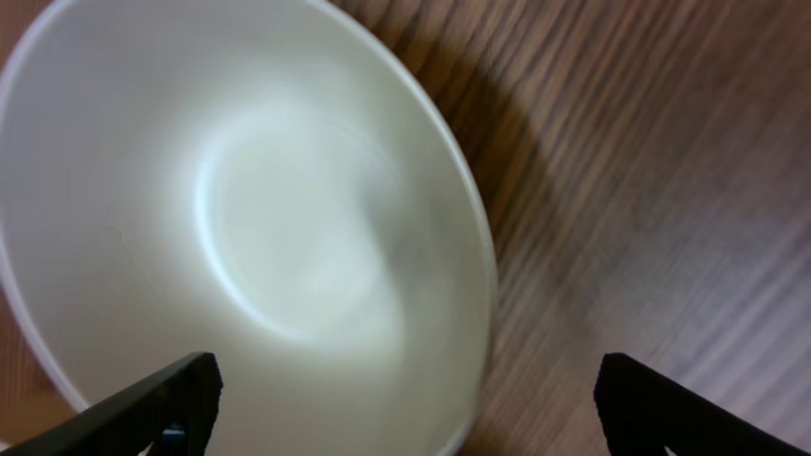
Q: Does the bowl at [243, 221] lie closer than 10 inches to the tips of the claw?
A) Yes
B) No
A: A
